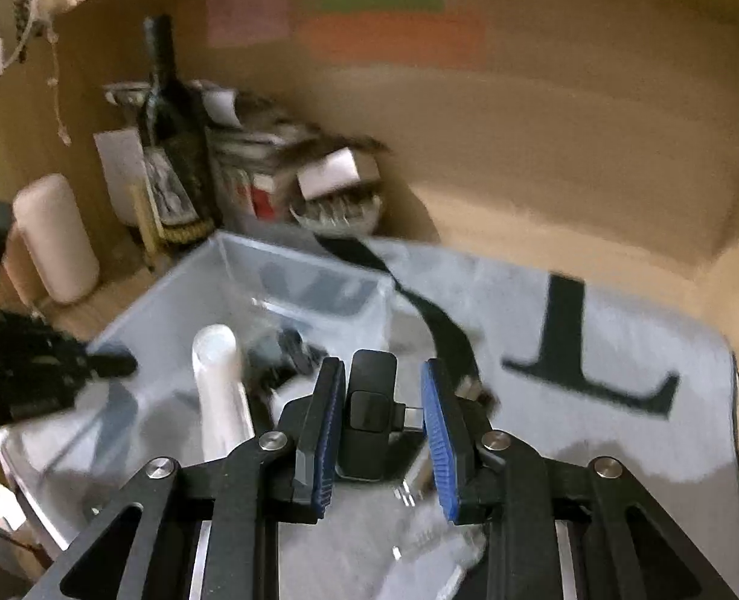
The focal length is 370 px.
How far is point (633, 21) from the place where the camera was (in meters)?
0.214

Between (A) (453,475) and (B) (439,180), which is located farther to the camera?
(B) (439,180)

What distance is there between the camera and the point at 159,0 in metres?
0.352

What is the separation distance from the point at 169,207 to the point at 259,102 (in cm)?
18.8

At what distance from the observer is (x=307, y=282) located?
293mm

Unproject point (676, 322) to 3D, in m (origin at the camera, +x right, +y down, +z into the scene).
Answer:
(0.316, 0.028, 0.288)

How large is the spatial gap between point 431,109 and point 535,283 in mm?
222

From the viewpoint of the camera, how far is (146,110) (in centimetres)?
28.9

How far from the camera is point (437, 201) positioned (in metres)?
0.438

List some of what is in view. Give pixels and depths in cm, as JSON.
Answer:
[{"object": "USB-C plug", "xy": [369, 411], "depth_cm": 11.6}, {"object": "bin", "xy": [293, 267], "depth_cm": 28.8}]

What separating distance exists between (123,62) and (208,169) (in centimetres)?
25.7

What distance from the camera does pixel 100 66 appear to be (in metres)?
0.327

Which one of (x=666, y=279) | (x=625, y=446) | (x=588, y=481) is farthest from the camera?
(x=666, y=279)

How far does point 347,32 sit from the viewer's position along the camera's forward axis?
1.138ft

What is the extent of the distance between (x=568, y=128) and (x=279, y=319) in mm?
350

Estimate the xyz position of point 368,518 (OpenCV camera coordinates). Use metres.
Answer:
(-0.001, 0.136, 0.202)

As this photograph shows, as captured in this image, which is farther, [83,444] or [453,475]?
[83,444]

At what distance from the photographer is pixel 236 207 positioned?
1.383ft
